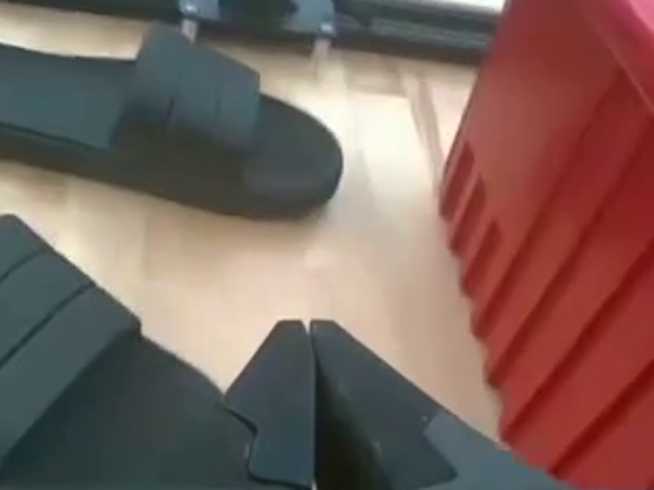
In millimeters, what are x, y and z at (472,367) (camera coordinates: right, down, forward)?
(76, 65, 373)

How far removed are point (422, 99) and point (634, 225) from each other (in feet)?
1.043

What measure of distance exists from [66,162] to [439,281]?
0.762ft

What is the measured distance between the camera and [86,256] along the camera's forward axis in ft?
1.172

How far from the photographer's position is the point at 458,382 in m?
0.363

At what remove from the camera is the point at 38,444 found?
0.786 ft

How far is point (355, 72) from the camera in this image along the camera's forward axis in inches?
22.00

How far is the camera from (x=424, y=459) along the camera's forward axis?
0.066 m

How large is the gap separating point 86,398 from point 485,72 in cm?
28.0

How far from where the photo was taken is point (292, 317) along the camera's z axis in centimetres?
36.5

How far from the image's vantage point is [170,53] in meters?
0.381

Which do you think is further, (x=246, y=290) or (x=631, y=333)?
(x=246, y=290)

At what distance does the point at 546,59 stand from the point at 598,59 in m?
0.046

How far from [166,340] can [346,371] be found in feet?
0.862

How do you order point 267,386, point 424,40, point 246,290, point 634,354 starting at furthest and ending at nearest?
point 424,40 → point 246,290 → point 634,354 → point 267,386

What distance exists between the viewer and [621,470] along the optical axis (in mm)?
256

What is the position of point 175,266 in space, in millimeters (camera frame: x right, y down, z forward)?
(-85, 12, 369)

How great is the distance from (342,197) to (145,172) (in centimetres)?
12.9

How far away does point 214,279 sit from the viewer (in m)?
0.370

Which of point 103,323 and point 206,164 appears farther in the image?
point 206,164

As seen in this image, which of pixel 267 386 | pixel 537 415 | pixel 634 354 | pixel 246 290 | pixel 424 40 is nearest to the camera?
pixel 267 386

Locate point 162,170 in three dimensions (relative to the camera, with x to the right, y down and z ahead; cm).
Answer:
(-9.5, -4.3, 38.1)

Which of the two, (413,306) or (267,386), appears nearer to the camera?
(267,386)
